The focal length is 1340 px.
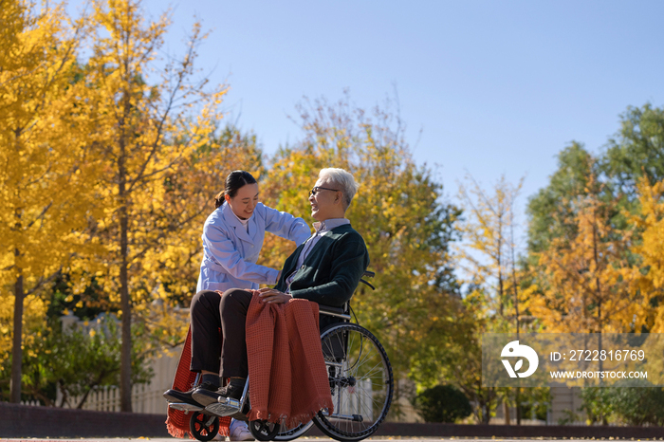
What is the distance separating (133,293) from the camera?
2697 centimetres

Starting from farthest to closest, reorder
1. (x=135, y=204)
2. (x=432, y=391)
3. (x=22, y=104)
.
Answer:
(x=432, y=391) → (x=135, y=204) → (x=22, y=104)

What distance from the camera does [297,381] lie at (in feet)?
22.1

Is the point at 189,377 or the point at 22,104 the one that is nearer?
the point at 189,377

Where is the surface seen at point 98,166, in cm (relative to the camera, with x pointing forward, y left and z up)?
(1903, 332, 78)

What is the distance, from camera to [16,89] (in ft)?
60.4

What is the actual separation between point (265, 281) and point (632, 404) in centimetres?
1649

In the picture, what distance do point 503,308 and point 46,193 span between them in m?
17.3

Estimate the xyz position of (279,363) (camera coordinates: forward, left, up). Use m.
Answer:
(6.63, 0.26, -0.71)

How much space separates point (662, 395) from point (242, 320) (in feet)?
57.5

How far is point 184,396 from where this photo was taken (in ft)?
21.9

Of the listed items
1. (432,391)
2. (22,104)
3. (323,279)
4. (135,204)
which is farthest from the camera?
(432,391)

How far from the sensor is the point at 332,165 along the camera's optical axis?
99.0ft

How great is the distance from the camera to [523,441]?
12.2 meters

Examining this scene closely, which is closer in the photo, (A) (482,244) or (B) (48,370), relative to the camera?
(B) (48,370)

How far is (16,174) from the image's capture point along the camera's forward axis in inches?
683

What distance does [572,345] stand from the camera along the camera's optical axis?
1160 inches

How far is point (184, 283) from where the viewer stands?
25.2m

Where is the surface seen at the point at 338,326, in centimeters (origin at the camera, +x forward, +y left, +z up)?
(711, -3, -56)

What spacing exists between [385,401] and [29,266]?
1127 centimetres

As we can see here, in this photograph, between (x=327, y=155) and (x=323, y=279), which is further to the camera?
(x=327, y=155)

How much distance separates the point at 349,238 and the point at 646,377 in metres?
18.6

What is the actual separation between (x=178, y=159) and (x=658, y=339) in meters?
10.4
